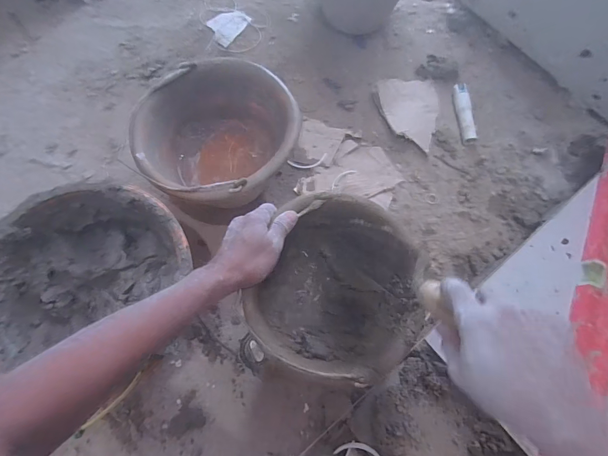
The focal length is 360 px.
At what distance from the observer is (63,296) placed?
48.9 cm

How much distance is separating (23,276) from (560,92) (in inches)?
42.75

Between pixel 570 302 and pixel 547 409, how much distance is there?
424 millimetres

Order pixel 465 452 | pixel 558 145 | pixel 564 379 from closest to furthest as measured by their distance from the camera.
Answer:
pixel 564 379 → pixel 465 452 → pixel 558 145

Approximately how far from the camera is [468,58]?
861 millimetres

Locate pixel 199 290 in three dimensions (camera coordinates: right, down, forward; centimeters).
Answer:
(-10.7, 6.4, 35.8)

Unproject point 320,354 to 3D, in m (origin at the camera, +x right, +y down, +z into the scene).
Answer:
(0.022, 0.175, 0.491)

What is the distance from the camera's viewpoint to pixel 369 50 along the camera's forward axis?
32.12 inches

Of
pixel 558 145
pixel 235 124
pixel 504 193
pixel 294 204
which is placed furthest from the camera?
pixel 558 145

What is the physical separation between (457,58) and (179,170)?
682 mm

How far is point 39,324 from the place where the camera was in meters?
0.47

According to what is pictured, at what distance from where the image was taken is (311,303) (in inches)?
21.78

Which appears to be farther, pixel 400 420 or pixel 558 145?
pixel 558 145

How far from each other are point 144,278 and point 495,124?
29.52 inches

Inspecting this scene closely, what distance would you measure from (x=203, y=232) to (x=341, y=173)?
298 mm

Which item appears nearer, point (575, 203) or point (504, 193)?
point (575, 203)

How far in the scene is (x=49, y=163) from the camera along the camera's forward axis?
71.4cm

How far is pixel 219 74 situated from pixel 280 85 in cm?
10.8

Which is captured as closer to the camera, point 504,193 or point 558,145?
point 504,193

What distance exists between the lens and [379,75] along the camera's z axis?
2.617ft

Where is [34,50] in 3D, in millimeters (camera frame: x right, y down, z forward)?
(-609, -401, 794)

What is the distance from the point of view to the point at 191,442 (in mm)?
557

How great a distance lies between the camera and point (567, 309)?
581mm
